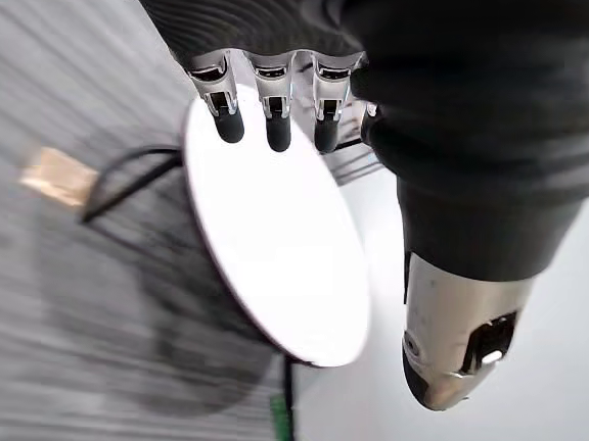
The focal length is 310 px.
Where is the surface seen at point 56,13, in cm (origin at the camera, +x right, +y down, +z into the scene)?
(-58.7, -51.2, 79.8)

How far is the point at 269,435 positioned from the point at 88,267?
25.72 inches

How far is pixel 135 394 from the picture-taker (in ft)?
2.135

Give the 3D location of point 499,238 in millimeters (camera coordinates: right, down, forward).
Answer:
(45, 4, 66)

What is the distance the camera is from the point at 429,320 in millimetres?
88

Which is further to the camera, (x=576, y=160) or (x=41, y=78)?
(x=41, y=78)

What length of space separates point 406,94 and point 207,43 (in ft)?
0.202

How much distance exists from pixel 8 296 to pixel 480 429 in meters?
0.990

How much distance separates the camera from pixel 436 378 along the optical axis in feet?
0.358

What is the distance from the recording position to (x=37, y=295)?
586 mm

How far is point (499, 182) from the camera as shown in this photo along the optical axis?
59mm

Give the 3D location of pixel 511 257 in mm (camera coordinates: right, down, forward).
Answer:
(50, 9, 68)

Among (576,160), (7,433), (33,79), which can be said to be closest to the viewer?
(576,160)

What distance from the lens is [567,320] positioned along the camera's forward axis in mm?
679

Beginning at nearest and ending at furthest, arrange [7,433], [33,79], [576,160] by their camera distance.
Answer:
[576,160] < [7,433] < [33,79]

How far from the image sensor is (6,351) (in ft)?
1.737

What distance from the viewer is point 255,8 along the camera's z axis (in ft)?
0.252

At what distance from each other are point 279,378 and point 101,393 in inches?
20.13

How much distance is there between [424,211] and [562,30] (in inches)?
1.62

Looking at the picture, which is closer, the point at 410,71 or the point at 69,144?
the point at 410,71

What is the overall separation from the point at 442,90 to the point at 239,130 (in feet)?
0.428

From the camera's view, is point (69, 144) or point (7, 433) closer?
point (7, 433)

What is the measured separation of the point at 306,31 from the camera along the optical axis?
0.275ft
